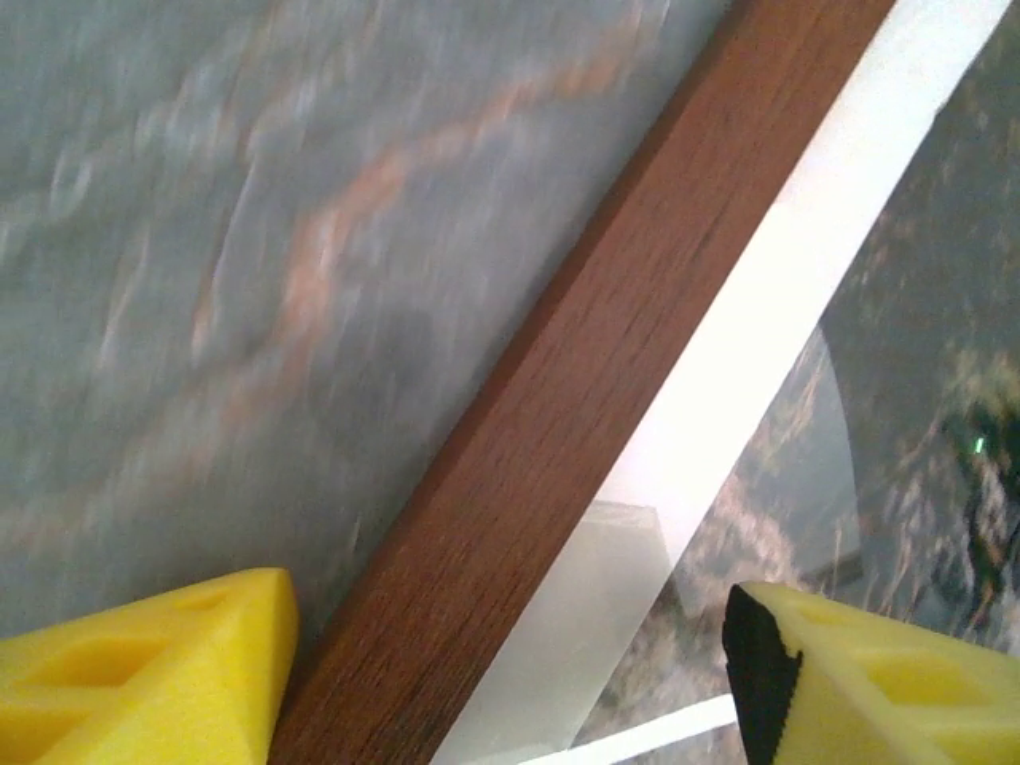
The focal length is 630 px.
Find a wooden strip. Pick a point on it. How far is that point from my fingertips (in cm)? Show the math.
Where the fingertips would meet: at (510, 616), depth ~ 9.4 cm
Wooden strip: at (440, 596), depth ~ 9.1 cm
Forward = object depth - fingertip depth = 9.1 - 9.4 = -0.3 cm
Right of the fingertips ~ -1.0 cm
Down from the fingertips ~ -0.4 cm
Distance = sqrt(forward**2 + right**2 + down**2) = sqrt((-0.3)**2 + (-1.0)**2 + (-0.4)**2) = 1.1 cm
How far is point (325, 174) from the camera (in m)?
0.098
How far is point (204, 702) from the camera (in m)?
0.070
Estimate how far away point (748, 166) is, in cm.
10.2
